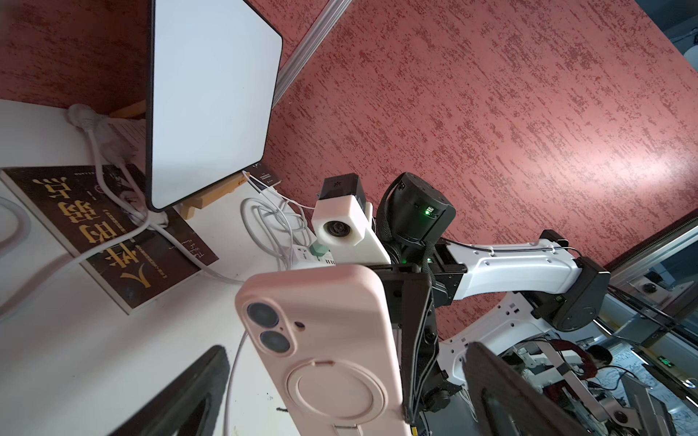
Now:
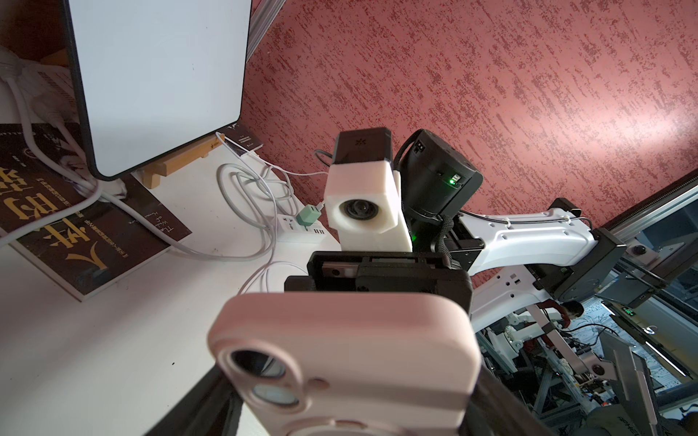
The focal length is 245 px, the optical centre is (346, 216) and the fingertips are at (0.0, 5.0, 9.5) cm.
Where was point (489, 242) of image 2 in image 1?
[471, 267]
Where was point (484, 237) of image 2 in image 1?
[468, 262]
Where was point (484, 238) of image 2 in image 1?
[467, 263]
